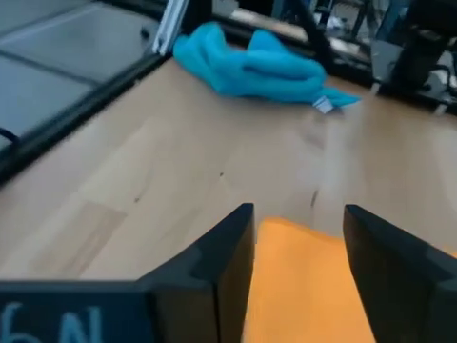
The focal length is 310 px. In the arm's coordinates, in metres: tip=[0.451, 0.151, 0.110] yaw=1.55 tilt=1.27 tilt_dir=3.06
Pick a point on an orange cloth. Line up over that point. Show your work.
Orange cloth: at (303, 276)
Spot straight below the gripper: below the picture
Error right in the picture ≈ 0.041 m
Error up in the picture ≈ 0.056 m
Picture right, in the arm's axes = (cos(yaw), sin(yaw)) = (cos(1.55), sin(1.55)) = (0.021, 1.000)
Picture up, in the arm's axes = (-sin(yaw), cos(yaw)) = (-1.000, 0.021)
Move = error right * picture right + error up * picture up = 0.041 * (0.021, 1.000) + 0.056 * (-1.000, 0.021) = (-0.055, 0.042) m
New position = tip + move = (0.451, 0.151) + (-0.055, 0.042) = (0.396, 0.193) m
Length of the move = sqrt((-0.055)^2 + 0.042^2) = 0.069 m
Lined up to begin with (within 0.02 m)? 0.069 >= 0.02, so no
